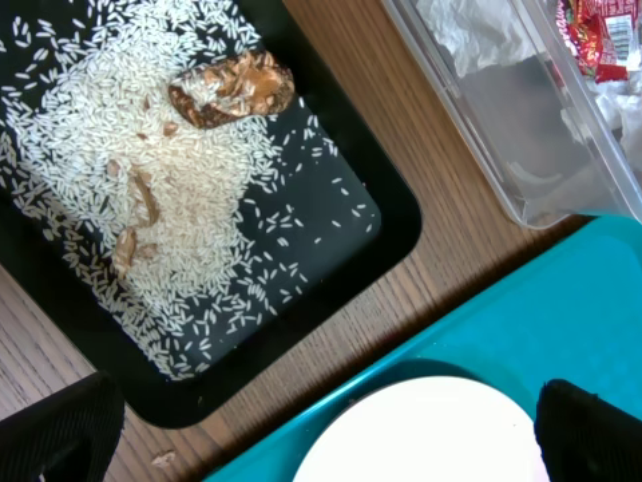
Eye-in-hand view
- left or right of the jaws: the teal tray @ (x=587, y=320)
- Right for the teal tray @ (x=587, y=320).
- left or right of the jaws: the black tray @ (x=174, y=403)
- Left for the black tray @ (x=174, y=403).
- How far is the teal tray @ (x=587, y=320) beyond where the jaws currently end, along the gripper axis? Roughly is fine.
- Still 19 centimeters.
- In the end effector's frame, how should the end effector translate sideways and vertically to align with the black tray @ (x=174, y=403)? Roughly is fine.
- It's 9 centimeters left and 11 centimeters down.
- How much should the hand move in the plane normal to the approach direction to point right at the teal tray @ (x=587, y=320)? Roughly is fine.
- Shift 19 centimeters right and 12 centimeters down.
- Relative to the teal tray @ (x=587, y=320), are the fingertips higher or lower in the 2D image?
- The fingertips are lower in the 2D image.
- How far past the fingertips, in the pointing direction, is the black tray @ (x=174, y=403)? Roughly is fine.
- The black tray @ (x=174, y=403) is 11 centimeters ahead.
